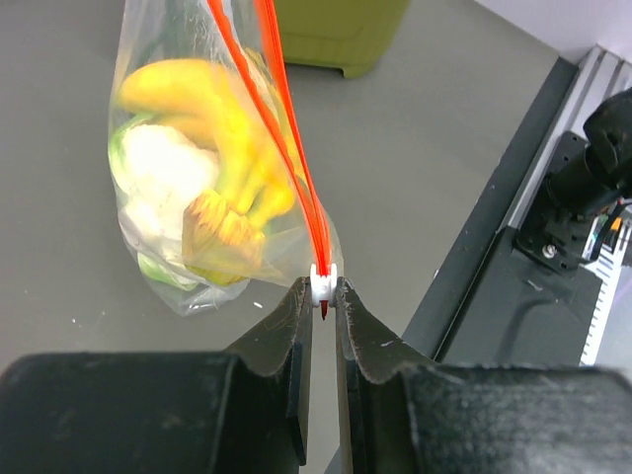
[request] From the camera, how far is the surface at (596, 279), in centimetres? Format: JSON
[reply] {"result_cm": 39.8}
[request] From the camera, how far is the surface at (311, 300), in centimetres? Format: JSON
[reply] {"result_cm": 13.2}
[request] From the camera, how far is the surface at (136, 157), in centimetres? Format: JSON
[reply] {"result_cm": 23.5}
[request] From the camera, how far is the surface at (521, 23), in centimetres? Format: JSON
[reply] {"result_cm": 56.9}
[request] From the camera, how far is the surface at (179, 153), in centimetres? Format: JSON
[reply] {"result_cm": 23.2}
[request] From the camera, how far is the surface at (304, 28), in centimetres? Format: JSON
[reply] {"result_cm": 37.5}
